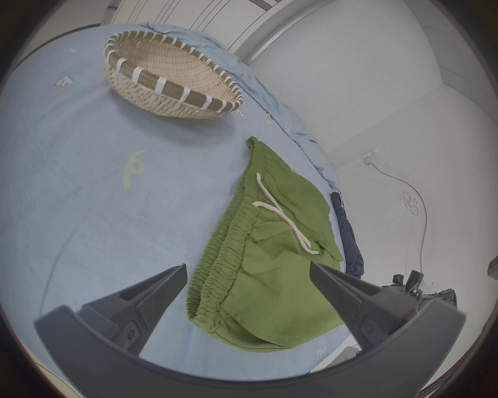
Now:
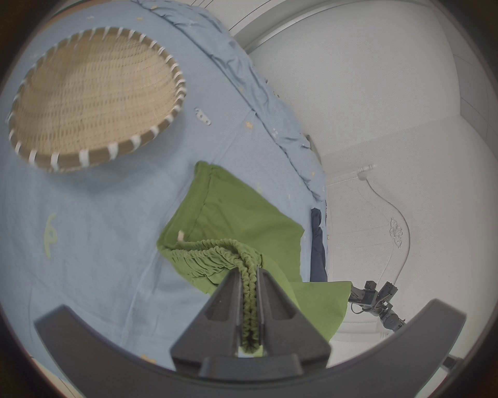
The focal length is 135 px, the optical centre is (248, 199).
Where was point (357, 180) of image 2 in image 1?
[364, 166]
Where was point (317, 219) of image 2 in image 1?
[337, 201]
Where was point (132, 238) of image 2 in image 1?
[220, 180]
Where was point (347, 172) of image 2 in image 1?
[353, 161]
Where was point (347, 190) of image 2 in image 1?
[357, 177]
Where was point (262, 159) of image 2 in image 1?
[285, 147]
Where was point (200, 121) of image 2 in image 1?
[240, 116]
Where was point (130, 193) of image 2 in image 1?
[213, 149]
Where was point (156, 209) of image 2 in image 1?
[232, 163]
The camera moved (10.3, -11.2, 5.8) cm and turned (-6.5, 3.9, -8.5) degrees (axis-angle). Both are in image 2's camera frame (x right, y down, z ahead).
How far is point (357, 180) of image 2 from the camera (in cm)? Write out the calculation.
In image 1: (364, 166)
Lens distortion: too large to triangulate
Estimated depth: about 108.3 cm
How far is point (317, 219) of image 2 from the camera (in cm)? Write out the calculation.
In image 1: (337, 201)
Lens distortion: too large to triangulate
Estimated depth: about 69.2 cm
